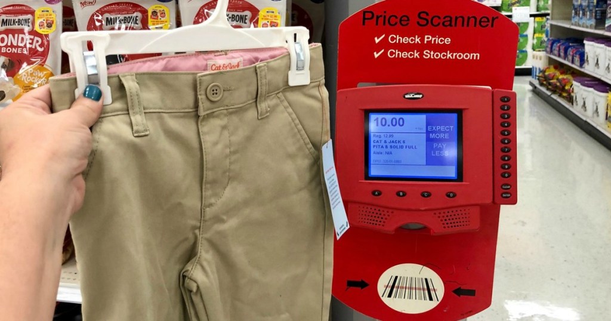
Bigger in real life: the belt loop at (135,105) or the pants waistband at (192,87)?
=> pants waistband
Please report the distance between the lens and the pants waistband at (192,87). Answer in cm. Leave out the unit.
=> 74.8
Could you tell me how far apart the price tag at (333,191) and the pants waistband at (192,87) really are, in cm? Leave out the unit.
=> 20.3
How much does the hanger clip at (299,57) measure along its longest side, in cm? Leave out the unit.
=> 5.5
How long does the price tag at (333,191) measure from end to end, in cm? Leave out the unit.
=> 9.8
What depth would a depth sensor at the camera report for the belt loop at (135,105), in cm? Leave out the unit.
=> 71.4
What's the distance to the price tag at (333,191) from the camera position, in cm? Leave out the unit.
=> 86.5
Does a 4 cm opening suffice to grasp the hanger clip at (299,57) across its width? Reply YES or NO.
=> YES.
